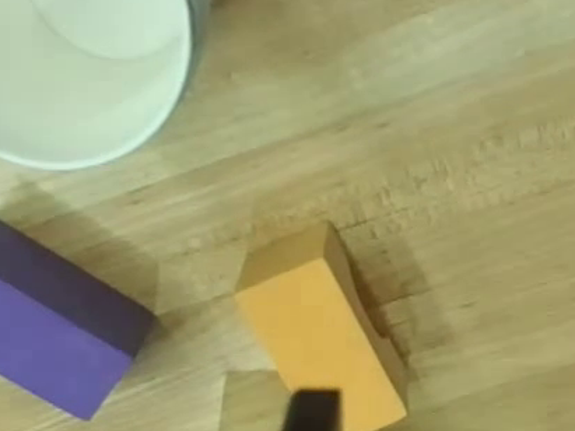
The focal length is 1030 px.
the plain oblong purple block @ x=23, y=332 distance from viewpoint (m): 0.40
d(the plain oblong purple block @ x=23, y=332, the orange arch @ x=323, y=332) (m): 0.11
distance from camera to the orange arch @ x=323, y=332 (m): 0.38
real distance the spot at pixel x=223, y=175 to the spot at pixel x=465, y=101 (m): 0.10
